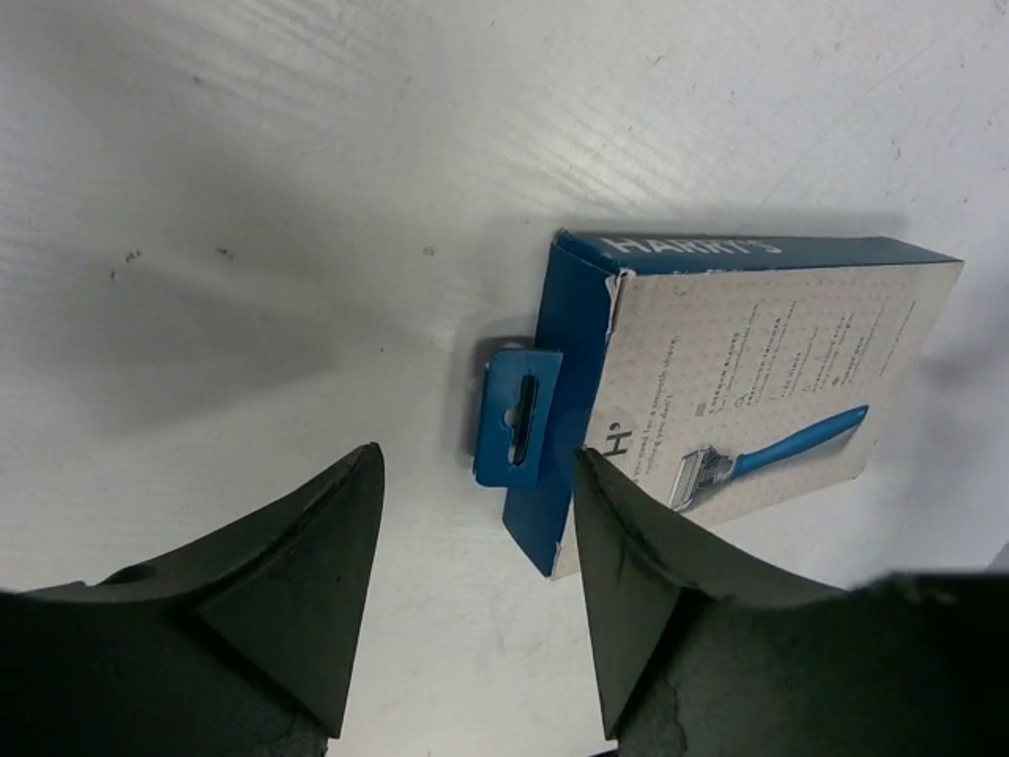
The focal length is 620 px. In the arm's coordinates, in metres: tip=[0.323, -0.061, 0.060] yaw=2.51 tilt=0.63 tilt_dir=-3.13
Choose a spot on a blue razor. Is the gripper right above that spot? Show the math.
Blue razor: at (705, 469)
Going straight down, the gripper lands at: (404, 371)
Error right in the image ≈ 0.101 m
Error up in the image ≈ -0.052 m
Image right, in the arm's axes = (cos(yaw), sin(yaw)) = (cos(2.51), sin(2.51)) = (-0.807, 0.590)
Image up, in the arm's axes = (-sin(yaw), cos(yaw)) = (-0.590, -0.807)
Move = error right · image right + error up · image up = 0.101 · (-0.807, 0.590) + (-0.052) · (-0.590, -0.807) = (-0.051, 0.102) m
New position = tip + move = (0.323, -0.061) + (-0.051, 0.102) = (0.272, 0.041) m
Distance to move = √((-0.051)² + 0.102²) = 0.114 m
Lined up (within 0.02 m)? 0.114 ≥ 0.02, so no
